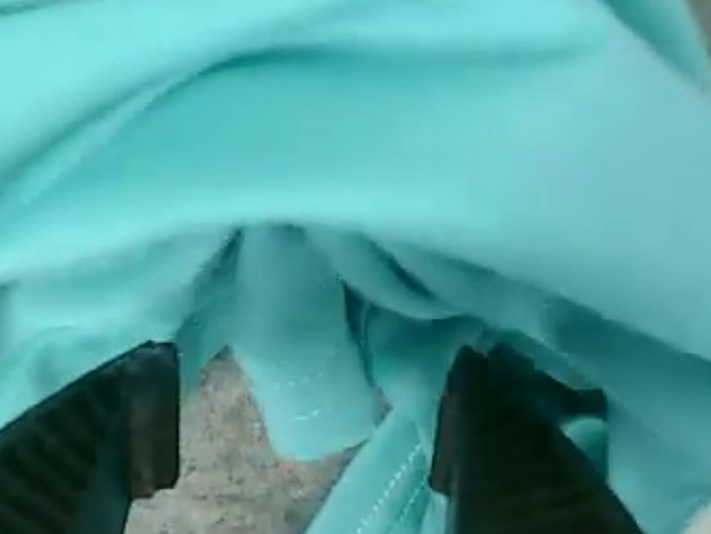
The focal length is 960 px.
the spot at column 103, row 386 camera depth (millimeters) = 120
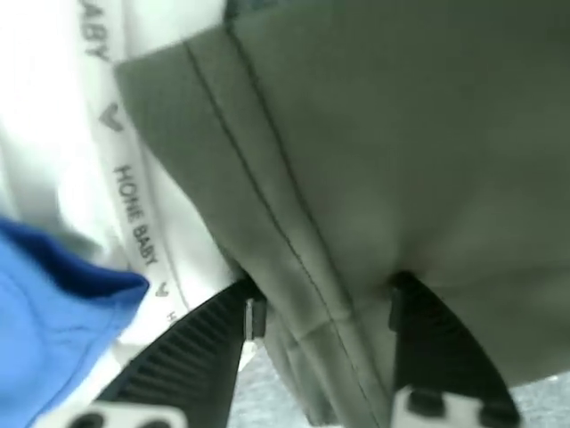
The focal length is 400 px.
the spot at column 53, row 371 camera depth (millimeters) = 104
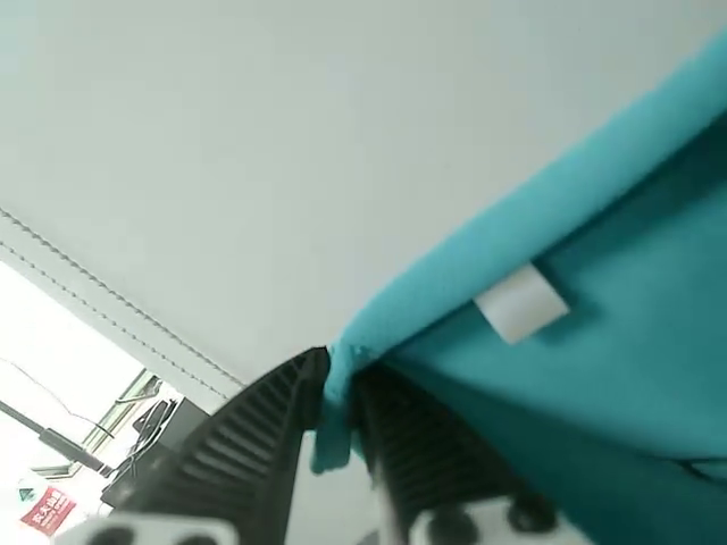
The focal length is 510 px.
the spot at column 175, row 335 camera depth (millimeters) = 634
